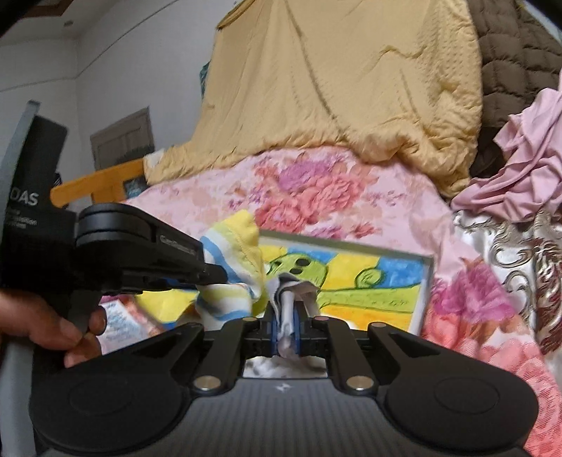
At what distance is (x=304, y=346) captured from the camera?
0.294 ft

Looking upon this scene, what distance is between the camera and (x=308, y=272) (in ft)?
1.224

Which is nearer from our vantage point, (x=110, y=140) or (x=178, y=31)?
(x=178, y=31)

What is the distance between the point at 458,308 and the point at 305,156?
57.7 cm

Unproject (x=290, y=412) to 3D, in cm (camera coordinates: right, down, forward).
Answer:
(0.1, 3.6, 4.7)

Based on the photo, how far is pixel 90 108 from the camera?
5.268 feet

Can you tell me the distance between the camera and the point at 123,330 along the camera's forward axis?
0.248 metres

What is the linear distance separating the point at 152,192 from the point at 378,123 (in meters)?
0.617

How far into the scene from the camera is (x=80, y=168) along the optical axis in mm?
1872

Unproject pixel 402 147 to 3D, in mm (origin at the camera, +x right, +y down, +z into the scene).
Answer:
(282, -232, 549)

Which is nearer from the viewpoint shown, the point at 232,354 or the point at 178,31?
the point at 232,354

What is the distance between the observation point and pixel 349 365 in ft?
0.206

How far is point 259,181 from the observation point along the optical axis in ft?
2.156

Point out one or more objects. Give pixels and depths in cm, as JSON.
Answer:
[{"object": "sock", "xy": [234, 258], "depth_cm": 22.9}]

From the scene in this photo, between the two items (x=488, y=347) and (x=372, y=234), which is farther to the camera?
(x=372, y=234)

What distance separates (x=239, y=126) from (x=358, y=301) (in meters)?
0.806

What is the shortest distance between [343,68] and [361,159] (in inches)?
16.78

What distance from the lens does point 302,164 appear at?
0.681 meters
